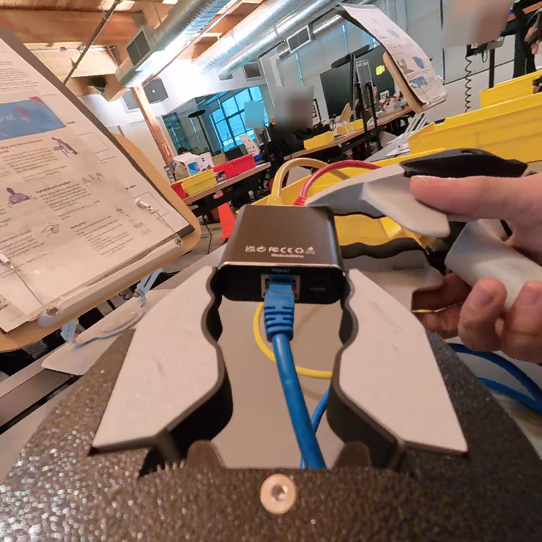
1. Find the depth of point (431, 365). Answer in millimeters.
roughly 74 millimeters
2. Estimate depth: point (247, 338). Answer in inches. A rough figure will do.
roughly 14 inches
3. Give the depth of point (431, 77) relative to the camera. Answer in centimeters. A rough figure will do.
roughly 114 centimeters
